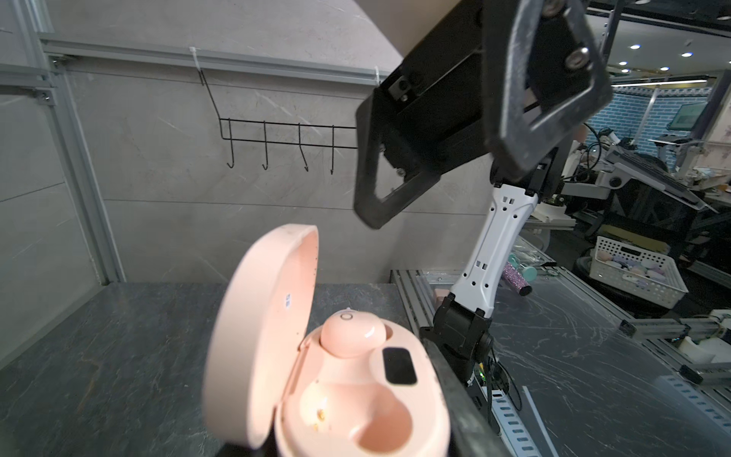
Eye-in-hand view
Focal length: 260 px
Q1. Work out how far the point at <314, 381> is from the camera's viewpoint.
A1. 68 mm.

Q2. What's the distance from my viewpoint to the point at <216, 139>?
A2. 592 mm.

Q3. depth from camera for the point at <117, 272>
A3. 663 mm.

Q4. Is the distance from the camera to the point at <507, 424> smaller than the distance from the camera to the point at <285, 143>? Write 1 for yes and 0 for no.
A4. 1

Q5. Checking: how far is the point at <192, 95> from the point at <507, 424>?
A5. 833 mm.

